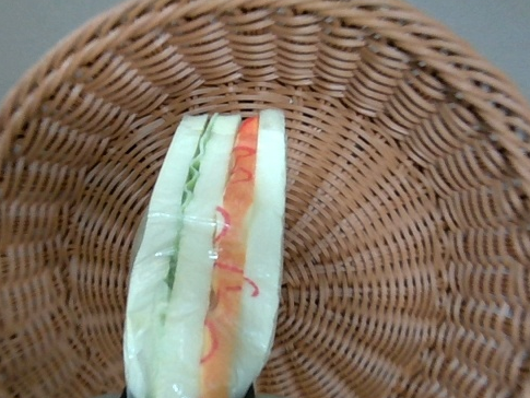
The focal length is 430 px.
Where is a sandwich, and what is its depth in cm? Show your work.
Position in the image: (209, 289)
Opposite edges: (127, 297), (278, 310)
Size in pixels = √((278 − 127)² + (310 − 297)²) = 152 px
True size ≈ 5.2 cm
Depth = focal length × true size / size in pixels = 430 × 5.2 / 152 = 14.7 cm
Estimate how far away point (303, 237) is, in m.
0.232
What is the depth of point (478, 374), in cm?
21.5
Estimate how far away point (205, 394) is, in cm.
12.9
